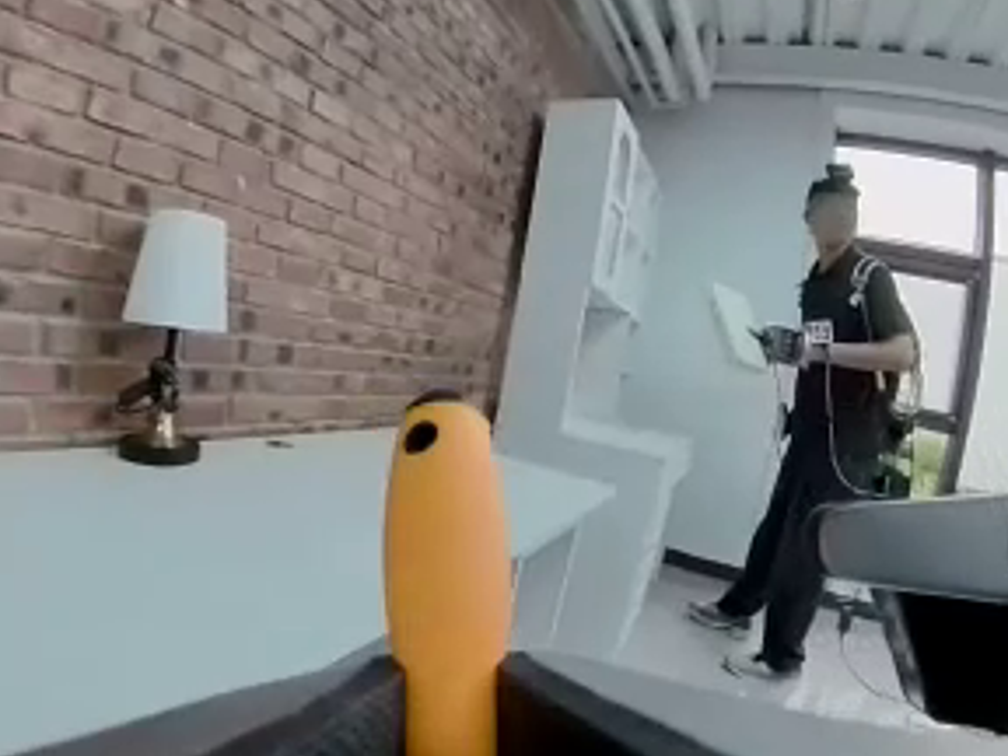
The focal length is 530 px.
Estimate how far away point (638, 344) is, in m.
2.832
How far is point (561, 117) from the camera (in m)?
1.756
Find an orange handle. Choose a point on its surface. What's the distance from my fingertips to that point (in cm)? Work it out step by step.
Where the fingertips would meet: pixel (473, 641), depth ≈ 11.0 cm
Orange handle: pixel (442, 621), depth ≈ 9.9 cm
Ahead = object depth - fingertip depth = 9.9 - 11.0 = -1.1 cm
Right of the fingertips ≈ -0.7 cm
Down from the fingertips ≈ -1.0 cm
Distance = √(ahead² + right² + down²) = √((-1.1)² + (-0.7)² + (-1.0)²) = 1.6 cm
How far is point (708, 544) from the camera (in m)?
2.681
